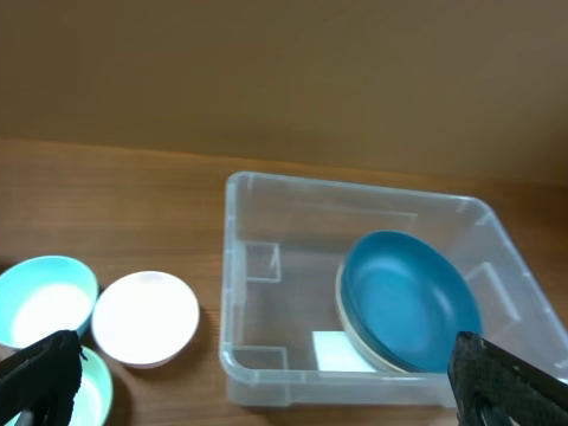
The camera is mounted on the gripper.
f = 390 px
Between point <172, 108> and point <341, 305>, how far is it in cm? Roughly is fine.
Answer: 43 cm
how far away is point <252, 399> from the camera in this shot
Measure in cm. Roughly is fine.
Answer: 41 cm
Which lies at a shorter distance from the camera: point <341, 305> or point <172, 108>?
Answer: Point <341, 305>
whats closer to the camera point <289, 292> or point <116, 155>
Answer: Point <289, 292>
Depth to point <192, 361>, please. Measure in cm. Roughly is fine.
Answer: 46 cm
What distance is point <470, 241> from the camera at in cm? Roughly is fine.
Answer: 58 cm
